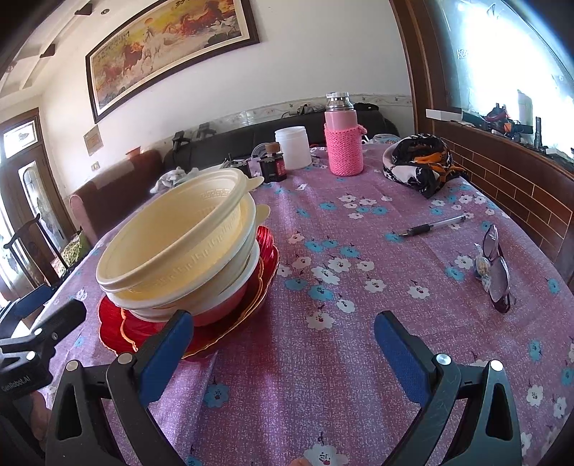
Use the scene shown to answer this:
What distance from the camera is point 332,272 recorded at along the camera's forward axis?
0.226 m

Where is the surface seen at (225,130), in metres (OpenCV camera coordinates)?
(-0.491, -0.990, 1.626)

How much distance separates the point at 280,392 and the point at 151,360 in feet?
0.339

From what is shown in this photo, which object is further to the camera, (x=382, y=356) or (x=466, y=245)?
(x=466, y=245)

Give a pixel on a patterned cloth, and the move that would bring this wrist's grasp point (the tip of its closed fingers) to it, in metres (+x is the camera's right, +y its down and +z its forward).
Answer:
(420, 165), offset (0.247, -0.185, 0.194)

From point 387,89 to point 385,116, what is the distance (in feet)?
0.843

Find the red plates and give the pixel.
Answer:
(262,276)

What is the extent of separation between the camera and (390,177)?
38.3 centimetres

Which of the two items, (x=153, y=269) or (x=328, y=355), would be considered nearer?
(x=153, y=269)

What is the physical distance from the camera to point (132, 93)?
1.334 metres

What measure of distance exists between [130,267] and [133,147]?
2298 mm

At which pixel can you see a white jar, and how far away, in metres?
(292, 147), 0.521 metres

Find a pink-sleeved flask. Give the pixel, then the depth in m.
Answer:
(343, 143), 0.409 m

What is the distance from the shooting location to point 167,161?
1556 mm

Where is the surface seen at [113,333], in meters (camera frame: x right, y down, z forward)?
(-0.160, 0.082, 0.150)

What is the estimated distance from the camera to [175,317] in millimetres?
92

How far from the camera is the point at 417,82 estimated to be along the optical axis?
1029 mm

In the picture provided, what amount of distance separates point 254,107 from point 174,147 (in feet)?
2.403

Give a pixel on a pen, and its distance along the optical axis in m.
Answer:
(432,226), 0.247 m

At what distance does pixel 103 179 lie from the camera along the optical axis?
3.593 ft

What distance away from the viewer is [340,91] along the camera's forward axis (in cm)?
139.2
